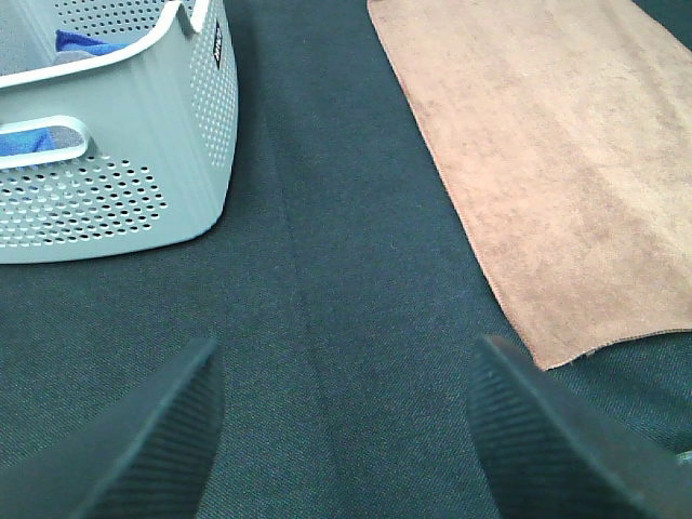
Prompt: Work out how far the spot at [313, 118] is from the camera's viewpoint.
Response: Looks like 57.7 centimetres.

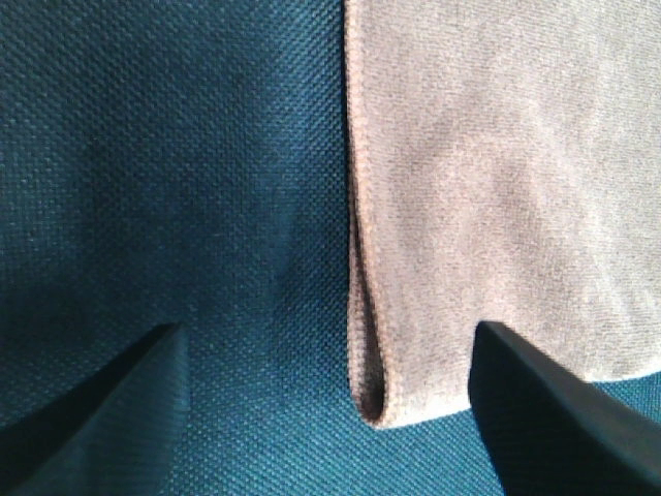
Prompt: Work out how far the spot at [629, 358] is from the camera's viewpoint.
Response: Looks like 20.2 centimetres.

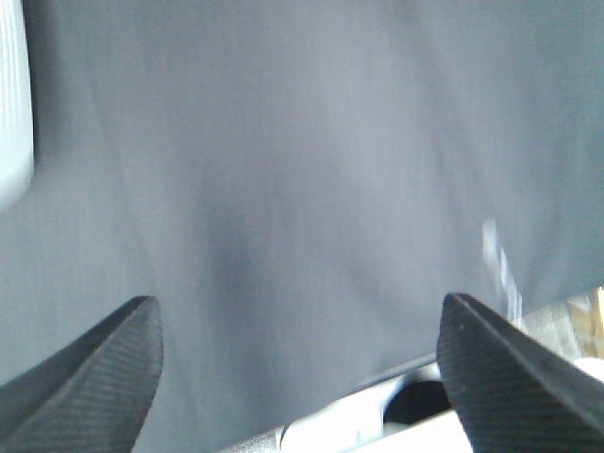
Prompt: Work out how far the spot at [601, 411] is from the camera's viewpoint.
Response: Looks like 7.0 centimetres.

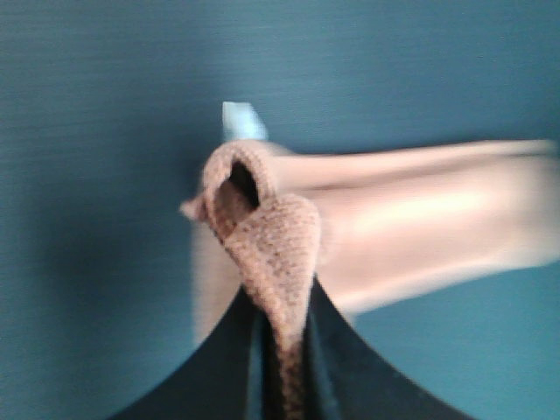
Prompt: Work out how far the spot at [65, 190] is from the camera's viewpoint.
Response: Looks like 22.5 centimetres.

